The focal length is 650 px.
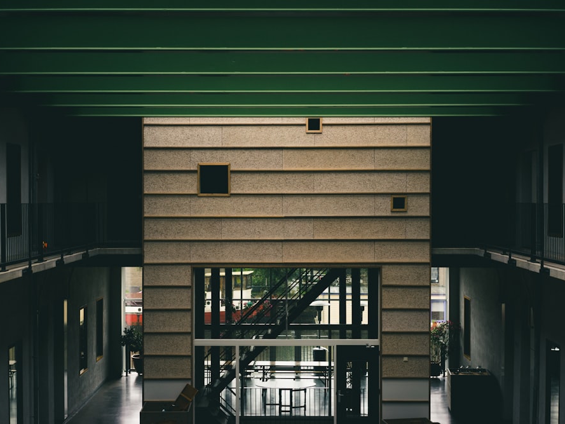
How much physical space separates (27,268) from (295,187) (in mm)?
5363

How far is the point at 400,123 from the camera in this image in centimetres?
1315

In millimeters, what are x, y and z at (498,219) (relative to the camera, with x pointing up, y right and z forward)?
(-162, 4592, 13668)

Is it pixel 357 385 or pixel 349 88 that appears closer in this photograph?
pixel 349 88

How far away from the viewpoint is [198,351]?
13454 millimetres

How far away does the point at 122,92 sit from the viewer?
384 inches

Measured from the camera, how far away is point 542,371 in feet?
41.3

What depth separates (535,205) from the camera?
443 inches

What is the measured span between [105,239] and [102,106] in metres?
4.00

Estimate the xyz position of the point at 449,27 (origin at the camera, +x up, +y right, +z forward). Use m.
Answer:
(1.95, 1.77, 6.82)

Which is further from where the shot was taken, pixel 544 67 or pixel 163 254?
pixel 163 254

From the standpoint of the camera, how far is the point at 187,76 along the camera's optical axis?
9.26m

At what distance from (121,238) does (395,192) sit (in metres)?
6.28

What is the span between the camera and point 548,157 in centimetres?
1221

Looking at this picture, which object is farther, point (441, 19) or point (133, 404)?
point (133, 404)

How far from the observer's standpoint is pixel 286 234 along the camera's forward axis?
13.2m

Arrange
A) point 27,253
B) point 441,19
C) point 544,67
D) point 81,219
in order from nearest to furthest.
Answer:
point 441,19
point 544,67
point 27,253
point 81,219

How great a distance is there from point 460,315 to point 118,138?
10727mm

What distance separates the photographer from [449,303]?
62.5 feet

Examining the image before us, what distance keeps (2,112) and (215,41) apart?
250 inches

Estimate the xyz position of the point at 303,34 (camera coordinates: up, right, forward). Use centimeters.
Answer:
(188, 22, 683)

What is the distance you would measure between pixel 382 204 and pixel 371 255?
1.07 meters

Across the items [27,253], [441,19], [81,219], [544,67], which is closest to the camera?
[441,19]
